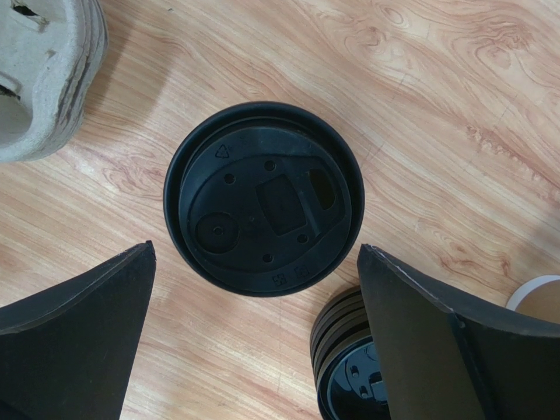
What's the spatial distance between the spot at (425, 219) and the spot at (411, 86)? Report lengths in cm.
About 9.1 cm apart.
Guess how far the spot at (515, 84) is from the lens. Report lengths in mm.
Around 250 mm.
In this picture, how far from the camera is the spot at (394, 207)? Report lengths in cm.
Depth: 26.8 cm.
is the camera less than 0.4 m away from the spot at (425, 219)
Yes
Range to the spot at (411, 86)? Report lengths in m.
Maybe 0.246 m.
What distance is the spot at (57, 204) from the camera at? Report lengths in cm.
The depth is 25.2 cm.
